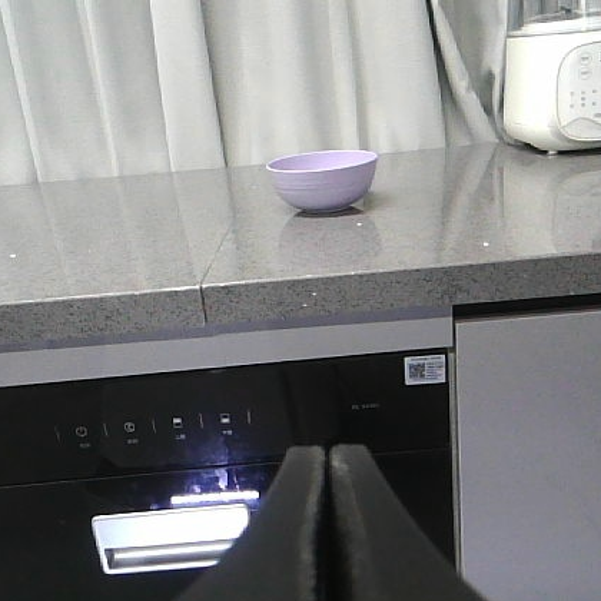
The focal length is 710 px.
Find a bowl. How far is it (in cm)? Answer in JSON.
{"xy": [324, 179], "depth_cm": 79.6}
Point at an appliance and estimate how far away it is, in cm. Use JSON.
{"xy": [581, 57], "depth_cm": 96.5}
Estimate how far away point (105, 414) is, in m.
0.70
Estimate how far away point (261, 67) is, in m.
1.19
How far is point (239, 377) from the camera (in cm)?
68.8
